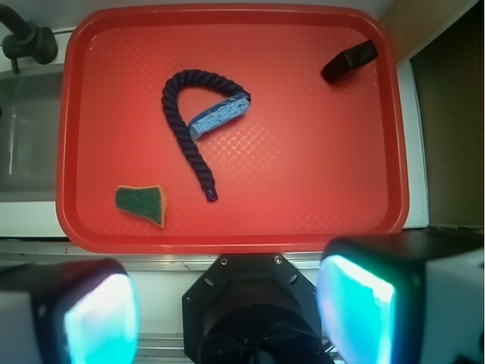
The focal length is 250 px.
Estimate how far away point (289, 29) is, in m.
0.310
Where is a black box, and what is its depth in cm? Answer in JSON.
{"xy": [349, 61], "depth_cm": 25.9}
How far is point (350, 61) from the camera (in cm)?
25.9
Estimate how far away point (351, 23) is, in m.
0.307
